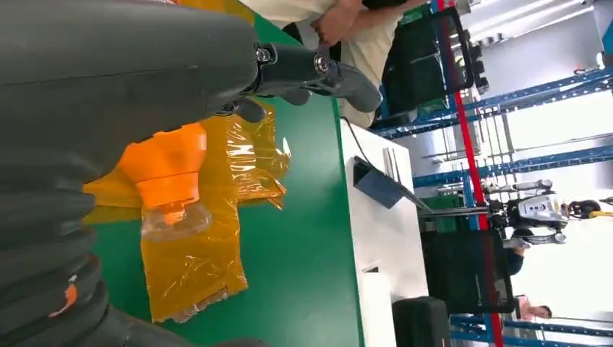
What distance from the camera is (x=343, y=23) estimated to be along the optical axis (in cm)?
84.8

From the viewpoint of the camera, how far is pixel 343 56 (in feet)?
3.490

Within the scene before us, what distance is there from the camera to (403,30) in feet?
5.532

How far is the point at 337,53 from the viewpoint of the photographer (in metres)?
1.118

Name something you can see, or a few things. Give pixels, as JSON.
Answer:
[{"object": "orange bottle", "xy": [169, 169]}]

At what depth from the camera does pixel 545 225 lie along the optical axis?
2.671m

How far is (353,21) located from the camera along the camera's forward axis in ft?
2.882

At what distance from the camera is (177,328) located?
309mm

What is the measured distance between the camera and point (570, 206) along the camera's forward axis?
259.4 cm
